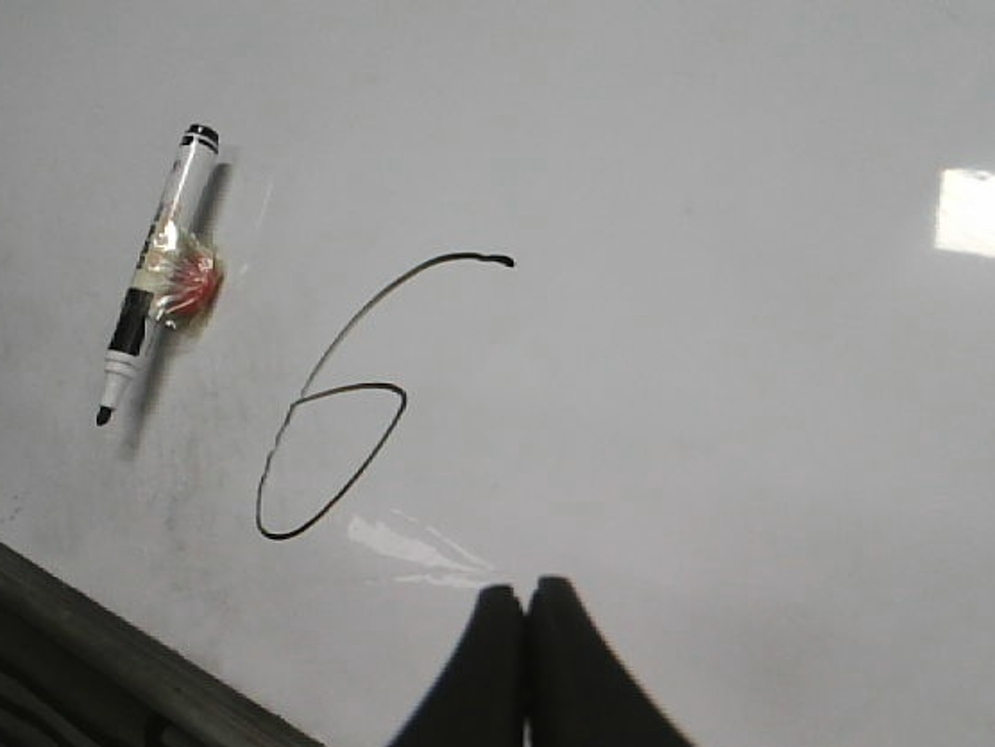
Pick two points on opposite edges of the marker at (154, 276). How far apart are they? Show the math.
True size: about 13.9 cm
Opposite edges: (103, 423), (206, 127)
Size in pixels = sqrt((206 - 103)^2 + (423 - 127)^2) = 313 px
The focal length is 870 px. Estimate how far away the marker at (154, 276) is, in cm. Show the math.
Depth = focal length * true size / size in pixels = 870 * 13.9 / 313 = 38.6 cm
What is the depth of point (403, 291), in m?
0.338
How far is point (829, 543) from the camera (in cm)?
23.4
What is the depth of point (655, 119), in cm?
30.5
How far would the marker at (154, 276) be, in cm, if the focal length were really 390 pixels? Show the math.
Depth = focal length * true size / size in pixels = 390 * 13.9 / 313 = 17.3 cm
